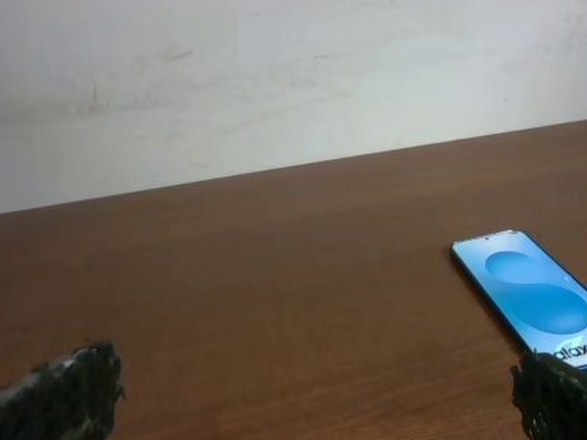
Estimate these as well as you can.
Identify the one closer to the camera: point (524,337) or the pale wall near (297,58). point (524,337)
Estimate the real-world distance between point (225,407) and point (524,337). I need it in centimetres. Roughly is fine. Just the number. 22
Please compare point (432,310) and point (310,40) and say which is nearer to the camera. point (432,310)
